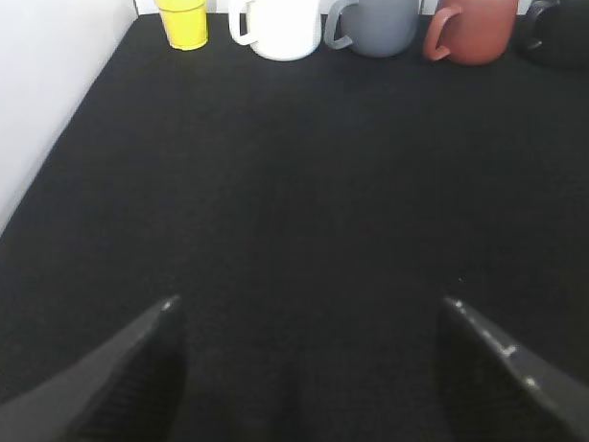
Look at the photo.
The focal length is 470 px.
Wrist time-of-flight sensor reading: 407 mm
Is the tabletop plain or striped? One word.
Plain

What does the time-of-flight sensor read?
407 mm

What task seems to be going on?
The robot may be about to pick up or arrange the row of mugs, but it hasn't grasped one yet.

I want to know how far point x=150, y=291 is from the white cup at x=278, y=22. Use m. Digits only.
0.326

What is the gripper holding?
Nothing

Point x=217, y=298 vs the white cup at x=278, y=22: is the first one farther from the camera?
no

